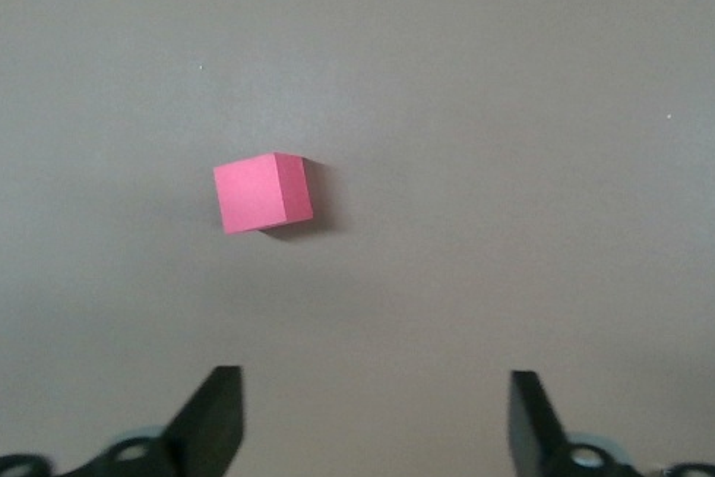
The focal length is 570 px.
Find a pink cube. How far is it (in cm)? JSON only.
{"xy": [262, 189], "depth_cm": 47.7}
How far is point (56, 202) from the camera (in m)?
0.595
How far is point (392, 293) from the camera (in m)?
0.513
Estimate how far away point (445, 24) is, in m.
0.502
